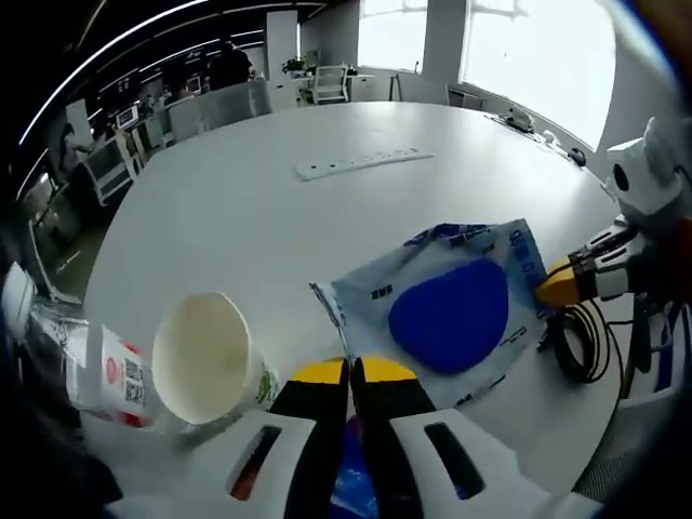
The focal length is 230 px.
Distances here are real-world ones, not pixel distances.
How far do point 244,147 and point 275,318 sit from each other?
0.465 meters

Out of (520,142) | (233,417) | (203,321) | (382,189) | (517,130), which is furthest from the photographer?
(517,130)

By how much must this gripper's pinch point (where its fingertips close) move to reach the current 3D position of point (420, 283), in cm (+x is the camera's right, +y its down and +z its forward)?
(4.8, -3.3, 2.7)

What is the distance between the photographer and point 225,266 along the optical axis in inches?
8.91

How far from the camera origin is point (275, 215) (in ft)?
0.936

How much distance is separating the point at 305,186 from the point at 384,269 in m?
0.237

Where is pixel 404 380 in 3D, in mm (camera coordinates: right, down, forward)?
(21, 51, 84)

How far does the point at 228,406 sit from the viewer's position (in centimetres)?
7.7

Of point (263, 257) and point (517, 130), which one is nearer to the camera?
point (263, 257)

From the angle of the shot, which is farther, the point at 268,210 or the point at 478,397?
the point at 268,210

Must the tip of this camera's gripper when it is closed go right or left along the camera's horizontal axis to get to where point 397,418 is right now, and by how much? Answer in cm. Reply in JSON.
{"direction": "right", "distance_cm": 1.7}

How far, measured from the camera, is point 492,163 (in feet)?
1.512

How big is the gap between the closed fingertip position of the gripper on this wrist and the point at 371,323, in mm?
21

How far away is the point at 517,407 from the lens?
130mm

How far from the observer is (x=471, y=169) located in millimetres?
418

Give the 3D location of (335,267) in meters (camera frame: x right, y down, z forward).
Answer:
(-0.018, 0.010, 0.231)

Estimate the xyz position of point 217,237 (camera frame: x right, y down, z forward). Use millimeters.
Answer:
(-174, -26, 257)

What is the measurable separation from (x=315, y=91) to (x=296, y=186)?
9.756 ft

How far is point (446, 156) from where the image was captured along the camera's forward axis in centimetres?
44.8

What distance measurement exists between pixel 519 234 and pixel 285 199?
29.4 cm

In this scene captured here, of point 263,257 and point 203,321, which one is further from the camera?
point 263,257

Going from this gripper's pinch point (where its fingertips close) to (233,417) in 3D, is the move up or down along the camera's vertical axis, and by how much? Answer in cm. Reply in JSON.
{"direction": "down", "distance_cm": 2.6}

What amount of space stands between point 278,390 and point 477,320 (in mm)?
157

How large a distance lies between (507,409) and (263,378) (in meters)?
0.196

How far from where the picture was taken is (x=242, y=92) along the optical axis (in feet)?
2.154

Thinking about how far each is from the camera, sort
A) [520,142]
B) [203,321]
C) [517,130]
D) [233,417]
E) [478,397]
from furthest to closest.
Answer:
1. [517,130]
2. [520,142]
3. [478,397]
4. [203,321]
5. [233,417]

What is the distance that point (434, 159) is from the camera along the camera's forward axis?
42.8 centimetres
